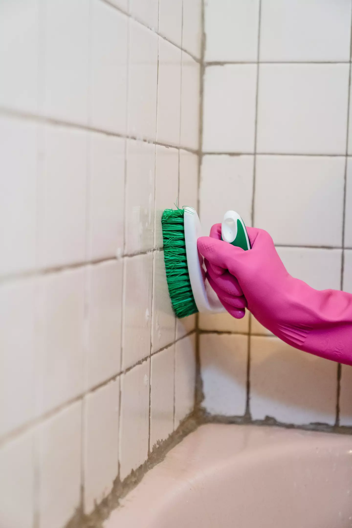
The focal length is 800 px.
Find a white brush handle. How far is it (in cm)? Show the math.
Location: (196, 262)
Endpoints: (199, 312), (225, 213)
Size in the image = √((225 − 199)² + (312 − 213)²) = 102 px
Real size ≈ 11.7 cm
Depth = focal length × real size ÷ size in the image = 800 × 11.7 ÷ 102 = 91.8 cm
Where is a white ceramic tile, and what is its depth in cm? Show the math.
Location: (60, 338)
Endpoints: (55, 407), (66, 271)
Size in the image = √((66 − 55)² + (407 − 271)²) = 136 px
Real size ≈ 12.1 cm
Depth = focal length × real size ÷ size in the image = 800 × 12.1 ÷ 136 = 71.2 cm
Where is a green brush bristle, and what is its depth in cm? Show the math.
Location: (177, 263)
Endpoints: (170, 209), (183, 317)
Size in the image = √((183 − 170)² + (317 − 209)²) = 109 px
Real size ≈ 12.5 cm
Depth = focal length × real size ÷ size in the image = 800 × 12.5 ÷ 109 = 91.7 cm
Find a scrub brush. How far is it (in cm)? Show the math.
Location: (191, 261)
Endpoints: (184, 317), (195, 210)
Size in the image = √((195 − 184)² + (317 − 210)²) = 108 px
Real size ≈ 12.3 cm
Depth = focal length × real size ÷ size in the image = 800 × 12.3 ÷ 108 = 91.1 cm
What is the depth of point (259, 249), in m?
0.891
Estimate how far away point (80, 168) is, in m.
0.723
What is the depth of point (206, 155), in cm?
106.3
